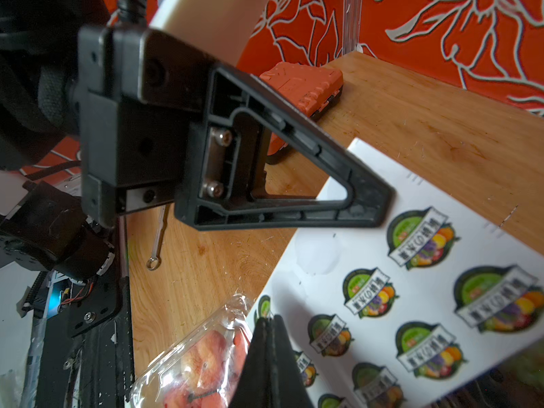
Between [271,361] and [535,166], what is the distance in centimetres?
47.4

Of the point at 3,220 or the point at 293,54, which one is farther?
the point at 293,54

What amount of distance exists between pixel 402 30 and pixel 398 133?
1.032ft

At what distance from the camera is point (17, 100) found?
4.82 inches

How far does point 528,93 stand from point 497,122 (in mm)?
87

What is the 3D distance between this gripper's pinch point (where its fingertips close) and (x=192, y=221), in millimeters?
68

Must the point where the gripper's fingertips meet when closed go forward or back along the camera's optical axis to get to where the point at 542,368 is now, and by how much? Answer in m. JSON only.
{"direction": "forward", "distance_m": 0.068}

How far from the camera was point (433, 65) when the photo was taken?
20.80 inches

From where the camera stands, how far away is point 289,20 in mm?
599

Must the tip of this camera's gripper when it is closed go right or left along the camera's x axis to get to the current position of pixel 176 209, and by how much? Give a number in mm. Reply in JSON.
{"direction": "left", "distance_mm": 55}

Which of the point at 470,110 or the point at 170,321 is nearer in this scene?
the point at 170,321

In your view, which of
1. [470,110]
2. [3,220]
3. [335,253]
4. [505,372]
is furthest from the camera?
[470,110]

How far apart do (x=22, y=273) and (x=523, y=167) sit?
0.834 m

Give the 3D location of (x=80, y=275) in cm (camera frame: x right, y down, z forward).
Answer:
(-28.8, 10.0, 34.3)

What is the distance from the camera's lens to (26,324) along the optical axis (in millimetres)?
341

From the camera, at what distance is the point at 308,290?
109 millimetres

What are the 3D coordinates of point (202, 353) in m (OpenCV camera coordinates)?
(-0.064, 0.127, 0.210)

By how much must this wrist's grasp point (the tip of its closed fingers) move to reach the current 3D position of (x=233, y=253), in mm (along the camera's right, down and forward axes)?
(-58, 21, 250)

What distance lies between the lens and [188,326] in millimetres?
294

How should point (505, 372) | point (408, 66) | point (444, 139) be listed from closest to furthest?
1. point (505, 372)
2. point (444, 139)
3. point (408, 66)

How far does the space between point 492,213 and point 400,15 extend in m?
0.498

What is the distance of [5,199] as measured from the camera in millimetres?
259

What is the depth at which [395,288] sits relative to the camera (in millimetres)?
98

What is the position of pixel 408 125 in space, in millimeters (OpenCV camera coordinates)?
(263, -141, 439)

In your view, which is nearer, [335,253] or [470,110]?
[335,253]

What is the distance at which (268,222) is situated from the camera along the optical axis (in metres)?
0.112
